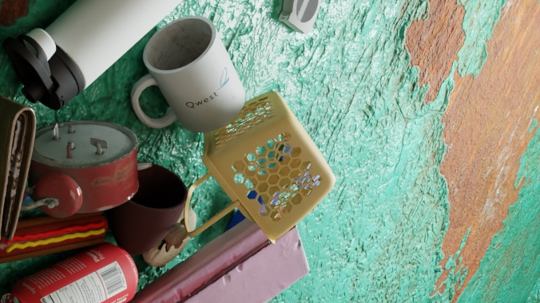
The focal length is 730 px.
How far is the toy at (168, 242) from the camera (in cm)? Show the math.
Opposite edges: (197, 215), (147, 265)
True size ~ 8.5 cm
Apparent size = sqrt((197 - 147)**2 + (265 - 215)**2) = 71 px
Depth = focal length * true size / apparent size = 730 * 8.5 / 71 = 87.4 cm
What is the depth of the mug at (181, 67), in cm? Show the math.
Opposite edges: (192, 16), (192, 132)
True size ~ 12.7 cm
Apparent size = 132 - 16 = 116 px
Depth = focal length * true size / apparent size = 730 * 12.7 / 116 = 79.9 cm
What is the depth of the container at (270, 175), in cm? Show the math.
Opposite edges: (272, 91), (272, 241)
True size ~ 17.2 cm
Apparent size = 241 - 91 = 150 px
Depth = focal length * true size / apparent size = 730 * 17.2 / 150 = 83.7 cm
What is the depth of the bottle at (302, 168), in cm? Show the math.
Opposite edges: (301, 149), (301, 195)
True size ~ 6.7 cm
Apparent size = 195 - 149 = 46 px
Depth = focal length * true size / apparent size = 730 * 6.7 / 46 = 106.3 cm
